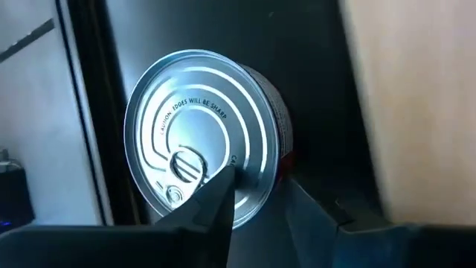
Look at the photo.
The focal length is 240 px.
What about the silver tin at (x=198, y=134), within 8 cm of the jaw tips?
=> Yes.
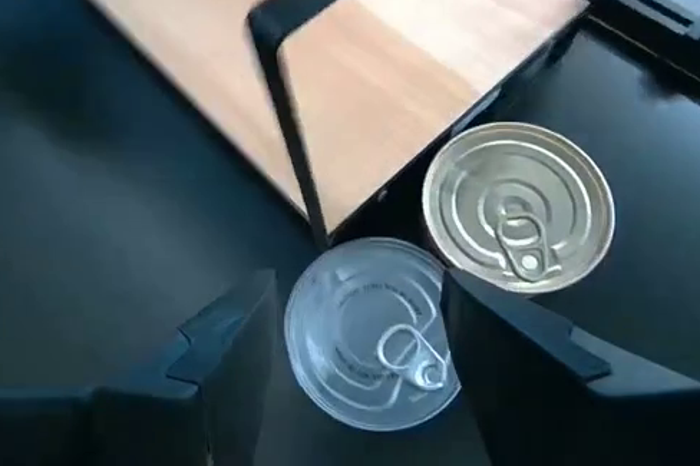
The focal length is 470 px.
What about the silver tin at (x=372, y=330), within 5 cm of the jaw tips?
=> No.
